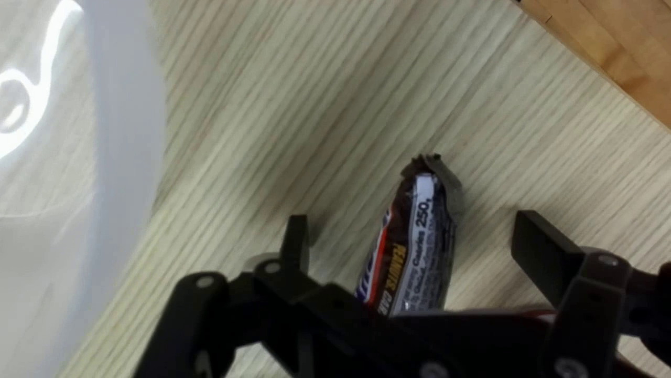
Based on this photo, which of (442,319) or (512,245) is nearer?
(442,319)

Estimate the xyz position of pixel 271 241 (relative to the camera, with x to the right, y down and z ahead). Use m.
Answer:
(-0.029, 0.025, 0.167)

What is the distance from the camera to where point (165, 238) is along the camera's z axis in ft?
0.55

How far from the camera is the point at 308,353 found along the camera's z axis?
9.3cm

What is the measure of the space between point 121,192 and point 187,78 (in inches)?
2.20

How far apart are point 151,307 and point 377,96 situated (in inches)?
5.40

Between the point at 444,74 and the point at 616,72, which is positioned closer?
the point at 444,74

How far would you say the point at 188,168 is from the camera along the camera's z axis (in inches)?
6.30

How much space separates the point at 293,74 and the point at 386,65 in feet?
0.12

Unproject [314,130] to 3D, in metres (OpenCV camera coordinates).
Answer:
(-0.010, -0.022, 0.157)

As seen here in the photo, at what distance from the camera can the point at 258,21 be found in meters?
0.15

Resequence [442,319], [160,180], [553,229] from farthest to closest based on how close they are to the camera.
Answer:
[160,180]
[553,229]
[442,319]

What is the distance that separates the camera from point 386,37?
149mm

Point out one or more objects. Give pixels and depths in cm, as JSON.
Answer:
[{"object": "dark brown wrapped chocolate bar", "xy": [412, 262], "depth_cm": 13.8}, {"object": "pale wood-grain tabletop", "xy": [315, 105], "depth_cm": 15.4}]

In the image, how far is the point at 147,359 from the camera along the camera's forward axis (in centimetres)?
7.8

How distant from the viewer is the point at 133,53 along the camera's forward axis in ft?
0.49

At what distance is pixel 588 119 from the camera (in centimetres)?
15.5

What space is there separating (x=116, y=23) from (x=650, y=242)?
0.24 m
